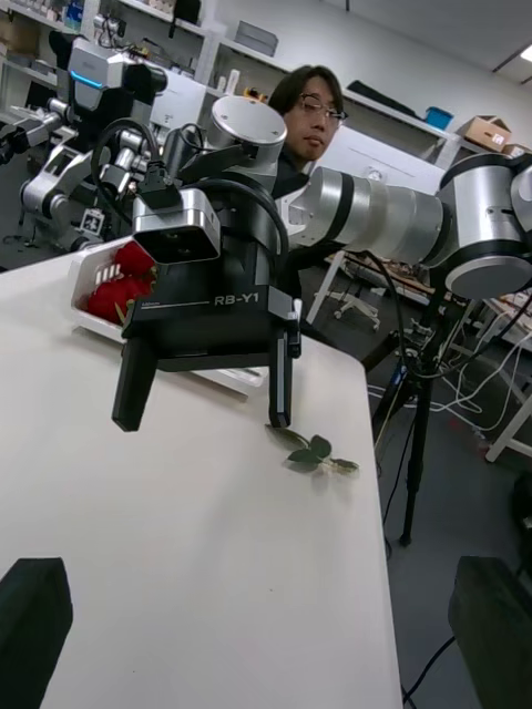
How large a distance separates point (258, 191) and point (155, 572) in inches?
13.62

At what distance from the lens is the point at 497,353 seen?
14.362 feet

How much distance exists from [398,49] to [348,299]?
10.204 ft

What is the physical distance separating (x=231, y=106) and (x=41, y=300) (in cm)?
53.8

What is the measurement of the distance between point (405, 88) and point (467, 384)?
373.8cm

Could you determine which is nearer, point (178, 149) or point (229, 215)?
point (229, 215)

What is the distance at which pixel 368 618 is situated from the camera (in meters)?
0.434

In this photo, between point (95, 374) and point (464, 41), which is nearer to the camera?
point (95, 374)

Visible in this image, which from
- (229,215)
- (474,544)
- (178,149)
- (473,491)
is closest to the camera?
(229,215)

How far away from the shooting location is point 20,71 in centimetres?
518.3

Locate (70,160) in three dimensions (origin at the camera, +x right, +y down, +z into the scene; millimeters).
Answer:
(-906, -915, 2020)

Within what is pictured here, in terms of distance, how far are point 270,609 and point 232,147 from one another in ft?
1.336

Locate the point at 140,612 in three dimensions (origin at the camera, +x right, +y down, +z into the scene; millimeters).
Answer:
(-102, 214, 357)

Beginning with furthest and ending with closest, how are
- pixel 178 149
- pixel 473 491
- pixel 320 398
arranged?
pixel 473 491, pixel 320 398, pixel 178 149

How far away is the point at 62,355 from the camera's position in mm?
633

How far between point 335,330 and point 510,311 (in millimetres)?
1292

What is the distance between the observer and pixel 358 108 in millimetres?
5168

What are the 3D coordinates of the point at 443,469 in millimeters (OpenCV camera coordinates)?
(946, 602, 2271)

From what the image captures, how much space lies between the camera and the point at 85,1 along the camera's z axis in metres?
4.843

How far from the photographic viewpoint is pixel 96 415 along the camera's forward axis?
547 millimetres

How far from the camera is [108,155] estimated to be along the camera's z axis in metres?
2.067

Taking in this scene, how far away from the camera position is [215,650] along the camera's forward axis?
1.160ft

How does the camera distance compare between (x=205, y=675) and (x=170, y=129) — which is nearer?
(x=205, y=675)
